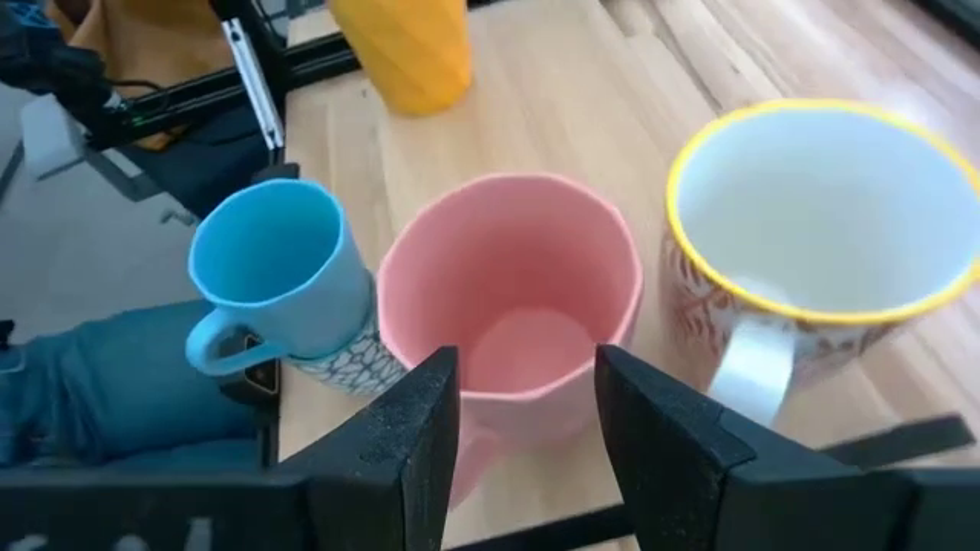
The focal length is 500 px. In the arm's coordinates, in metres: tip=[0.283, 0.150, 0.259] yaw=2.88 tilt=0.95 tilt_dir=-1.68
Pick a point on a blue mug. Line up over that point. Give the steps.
Blue mug: at (276, 251)
Where the gripper would land: (570, 485)
Gap right in the image ≈ -0.176 m
Gap up in the image ≈ 0.148 m
Image right, in the arm's axes = (cos(yaw), sin(yaw)) = (cos(2.88), sin(2.88)) = (-0.966, 0.259)
Image up, in the arm's axes = (-sin(yaw), cos(yaw)) = (-0.259, -0.966)
Move = gap right × image right + gap up × image up = -0.176 × (-0.966, 0.259) + 0.148 × (-0.259, -0.966) = (0.132, -0.189) m
New position = tip + move = (0.283, 0.150) + (0.132, -0.189) = (0.415, -0.039) m
Length of the move = √(0.132² + (-0.189)²) = 0.231 m
Lined up before the move (within 0.02 m)? 0.231 ≥ 0.02, so no
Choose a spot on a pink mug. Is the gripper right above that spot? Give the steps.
Pink mug: at (513, 299)
Where the gripper would land: (570, 485)
Gap right in the image ≈ -0.017 m
Gap up in the image ≈ 0.080 m
Image right, in the arm's axes = (cos(yaw), sin(yaw)) = (cos(2.88), sin(2.88)) = (-0.966, 0.259)
Image up, in the arm's axes = (-sin(yaw), cos(yaw)) = (-0.259, -0.966)
Move = gap right × image right + gap up × image up = -0.017 × (-0.966, 0.259) + 0.080 × (-0.259, -0.966) = (-0.004, -0.082) m
New position = tip + move = (0.283, 0.150) + (-0.004, -0.082) = (0.279, 0.068) m
Length of the move = √((-0.004)² + (-0.082)²) = 0.082 m
Lined up (within 0.02 m)? 0.082 ≥ 0.02, so no
